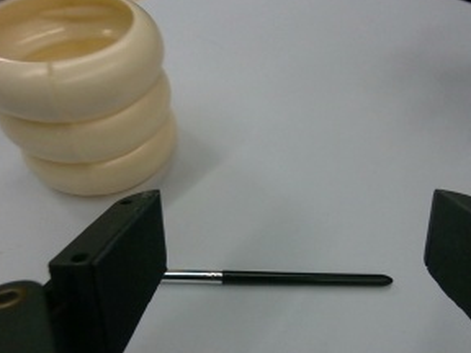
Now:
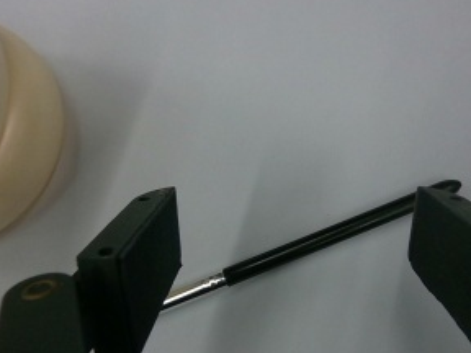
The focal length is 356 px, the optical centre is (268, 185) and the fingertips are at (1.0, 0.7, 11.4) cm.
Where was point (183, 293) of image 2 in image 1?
[186, 273]
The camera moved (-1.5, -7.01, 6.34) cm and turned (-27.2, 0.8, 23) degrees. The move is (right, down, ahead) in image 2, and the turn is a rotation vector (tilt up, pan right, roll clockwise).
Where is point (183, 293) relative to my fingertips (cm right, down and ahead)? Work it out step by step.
Match in image 1: (186, 273)
Lens distortion: small
Without the rotation = (186, 273) rotated by (27.2, -0.8, -23) degrees = (189, 131)
Parallax in y = 131 − 293 = -162 px
Pixels from centre = 131 − 185 = -54 px
Depth = (focal length × move down − pixels from centre × move ahead) / parallax = (356 × (-7.01) − (-54) × 6.34) / (-162) = (-2495.56 − (-342.36)) / (-162) = -2153.2 / (-162) = 13.3 cm
Right of the camera = (x − centre x) × depth / focal length = (183 − 268) × 13.3 / 356 = -3.2 cm
Down from the camera = (y − centre y) × depth / focal length = (293 − 185) × 13.3 / 356 = 4.0 cm
Offset = (right, down, depth) − fingertips = (-3.2, 4.0, 13.3) − (1.0, 0.7, 11.4) = (-4.2, 3.3, 1.9) cm
Between the fingers? no
